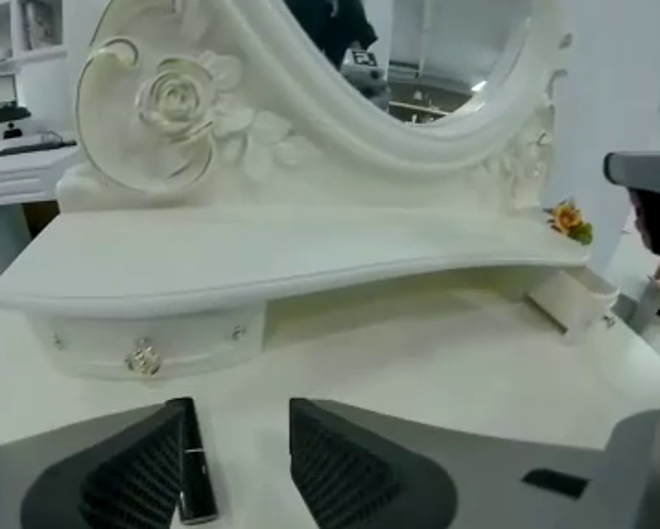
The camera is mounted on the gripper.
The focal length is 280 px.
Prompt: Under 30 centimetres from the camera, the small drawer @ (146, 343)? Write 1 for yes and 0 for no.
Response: 1

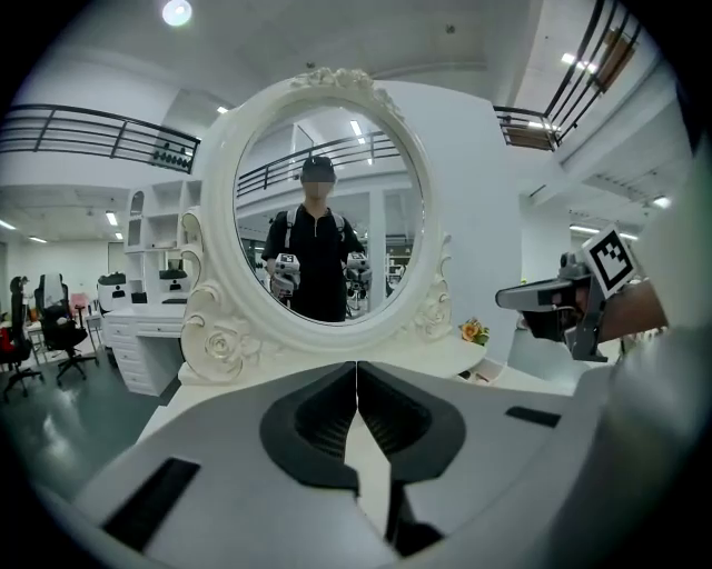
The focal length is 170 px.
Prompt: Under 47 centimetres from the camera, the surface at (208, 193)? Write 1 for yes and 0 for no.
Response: 1

